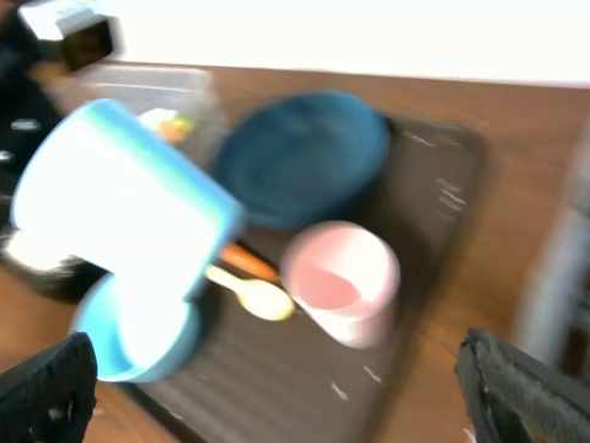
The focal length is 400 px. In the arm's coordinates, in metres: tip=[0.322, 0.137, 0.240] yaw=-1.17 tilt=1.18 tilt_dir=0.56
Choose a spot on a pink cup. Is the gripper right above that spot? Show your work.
Pink cup: at (339, 263)
Going straight down, the gripper lands: below the image
Gap right in the image ~ -0.007 m
Gap up in the image ~ 0.153 m
Image right, in the arm's axes = (cos(yaw), sin(yaw)) = (cos(-1.17), sin(-1.17)) = (0.390, -0.921)
Image up, in the arm's axes = (-sin(yaw), cos(yaw)) = (0.921, 0.390)
Move = gap right * image right + gap up * image up = -0.007 * (0.390, -0.921) + 0.153 * (0.921, 0.390) = (0.138, 0.066) m
Target = tip + move = (0.322, 0.137) + (0.138, 0.066) = (0.460, 0.203) m
Length of the move = sqrt(0.138**2 + 0.066**2) = 0.153 m
Lined up (within 0.02 m)? 0.153 >= 0.02, so no
